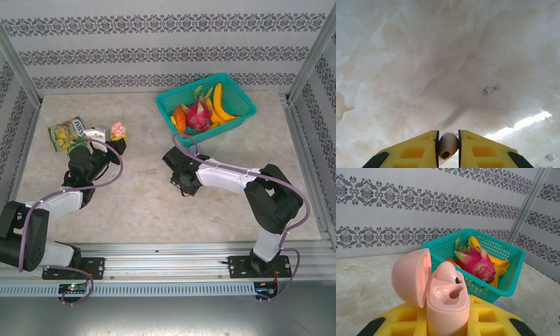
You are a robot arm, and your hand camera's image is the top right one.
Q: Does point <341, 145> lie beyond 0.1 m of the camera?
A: yes
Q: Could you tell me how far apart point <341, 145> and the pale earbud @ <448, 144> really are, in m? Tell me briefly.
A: The actual distance between point <341, 145> and the pale earbud @ <448, 144> is close to 0.151 m.
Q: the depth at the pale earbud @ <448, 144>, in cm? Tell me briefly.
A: The pale earbud @ <448, 144> lies at roughly 8.5 cm from the camera.
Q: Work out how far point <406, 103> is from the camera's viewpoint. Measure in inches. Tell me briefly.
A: Relative to the camera, point <406, 103> sits at a depth of 5.0 in.
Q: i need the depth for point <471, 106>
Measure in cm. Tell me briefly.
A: The depth of point <471, 106> is 11.2 cm.
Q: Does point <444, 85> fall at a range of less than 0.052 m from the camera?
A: no
